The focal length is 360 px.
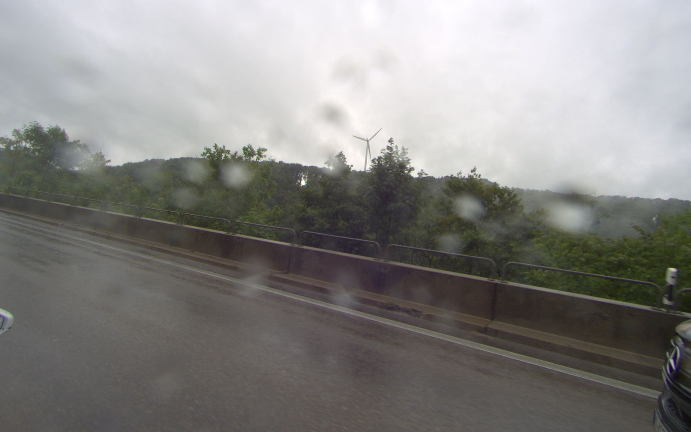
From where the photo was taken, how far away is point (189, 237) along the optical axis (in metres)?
11.4

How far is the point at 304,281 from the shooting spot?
8.29 m

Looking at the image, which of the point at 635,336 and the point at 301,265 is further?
the point at 301,265

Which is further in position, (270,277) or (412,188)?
(412,188)

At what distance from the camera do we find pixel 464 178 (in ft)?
54.9

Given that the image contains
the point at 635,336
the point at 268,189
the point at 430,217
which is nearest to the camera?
the point at 635,336

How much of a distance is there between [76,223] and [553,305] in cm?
1747

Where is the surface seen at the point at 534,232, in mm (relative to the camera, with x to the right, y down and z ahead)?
(7548, 262, 14265)

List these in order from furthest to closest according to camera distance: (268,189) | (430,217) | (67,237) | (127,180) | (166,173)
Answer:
(127,180)
(268,189)
(166,173)
(430,217)
(67,237)

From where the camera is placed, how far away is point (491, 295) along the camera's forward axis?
22.1 feet

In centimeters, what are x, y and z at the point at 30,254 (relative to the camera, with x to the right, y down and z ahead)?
(-698, 62, 782)

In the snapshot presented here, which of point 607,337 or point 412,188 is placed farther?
point 412,188

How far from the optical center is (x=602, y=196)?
1723cm

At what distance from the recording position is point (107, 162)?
138ft

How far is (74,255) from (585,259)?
45.1 feet

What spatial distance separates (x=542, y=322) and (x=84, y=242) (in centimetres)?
1231

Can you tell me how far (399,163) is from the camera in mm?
14172

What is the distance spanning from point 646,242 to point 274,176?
23.7 m

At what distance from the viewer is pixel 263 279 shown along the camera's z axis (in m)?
8.59

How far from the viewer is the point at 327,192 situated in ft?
54.7

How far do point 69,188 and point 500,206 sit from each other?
95.3 ft

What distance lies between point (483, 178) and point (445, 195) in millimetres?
2059

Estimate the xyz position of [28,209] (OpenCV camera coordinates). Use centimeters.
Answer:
(-1556, -75, 1735)
